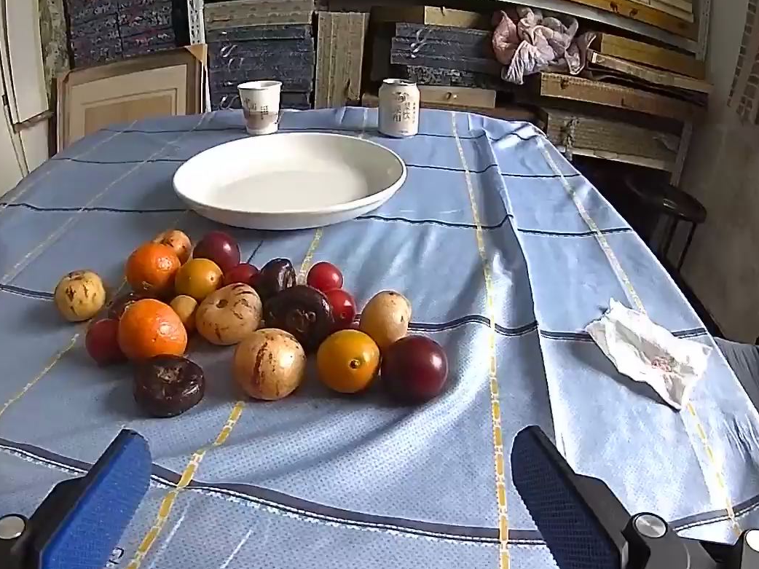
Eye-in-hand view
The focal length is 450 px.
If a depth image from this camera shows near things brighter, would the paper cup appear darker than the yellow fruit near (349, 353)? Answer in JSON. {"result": "yes"}
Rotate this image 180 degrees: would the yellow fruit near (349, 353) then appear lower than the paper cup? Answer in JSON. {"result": "no"}
